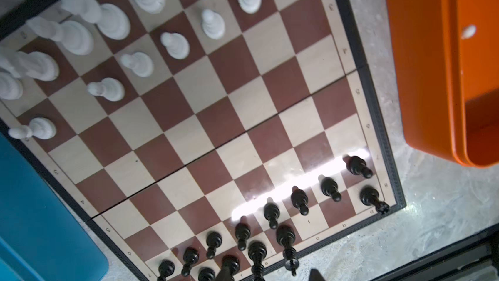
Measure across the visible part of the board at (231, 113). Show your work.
Real span ≈ 29.1 cm
Edge pixels: (39, 171), (369, 73)
Apparent span = sqrt((369 - 39)^2 + (171 - 73)^2) = 344 px
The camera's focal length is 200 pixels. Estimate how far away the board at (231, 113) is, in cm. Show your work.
Depth = focal length * real span / apparent span = 200 * 29.1 / 344 = 16.9 cm
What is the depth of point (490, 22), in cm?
17.2
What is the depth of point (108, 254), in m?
0.220
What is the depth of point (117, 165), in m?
0.173
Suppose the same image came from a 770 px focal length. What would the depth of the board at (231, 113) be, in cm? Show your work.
Depth = focal length * real span / apparent span = 770 * 29.1 / 344 = 65.1 cm
